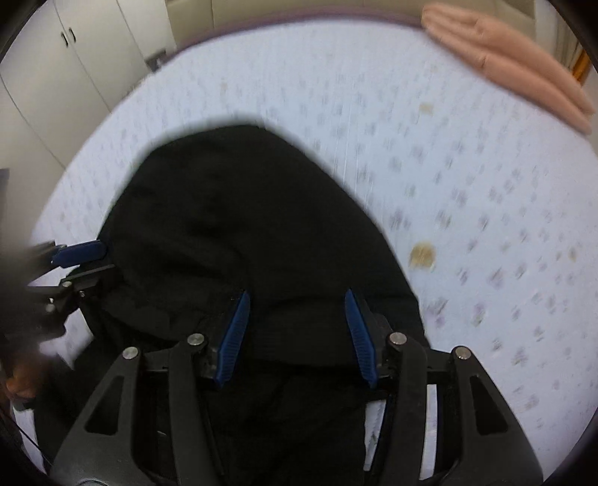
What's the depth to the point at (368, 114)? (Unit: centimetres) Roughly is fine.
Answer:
22 cm.
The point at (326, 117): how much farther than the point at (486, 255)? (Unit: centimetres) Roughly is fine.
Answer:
9 cm.
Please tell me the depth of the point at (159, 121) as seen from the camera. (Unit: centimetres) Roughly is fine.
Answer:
30 cm.
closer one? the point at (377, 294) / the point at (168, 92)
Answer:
The point at (377, 294).
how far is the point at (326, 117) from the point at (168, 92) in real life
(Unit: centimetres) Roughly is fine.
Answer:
39 cm.
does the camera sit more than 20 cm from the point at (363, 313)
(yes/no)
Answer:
No.
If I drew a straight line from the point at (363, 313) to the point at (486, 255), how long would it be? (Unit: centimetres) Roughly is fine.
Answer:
12 cm.
